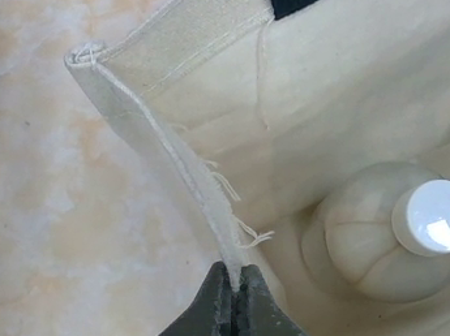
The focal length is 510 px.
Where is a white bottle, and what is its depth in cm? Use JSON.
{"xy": [386, 238], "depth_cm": 23.8}
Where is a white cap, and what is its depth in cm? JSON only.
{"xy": [435, 219], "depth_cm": 20.6}
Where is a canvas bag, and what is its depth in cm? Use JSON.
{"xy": [377, 30], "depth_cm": 20.8}
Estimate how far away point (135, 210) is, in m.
0.373
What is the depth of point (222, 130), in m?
0.213
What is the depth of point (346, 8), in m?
0.188
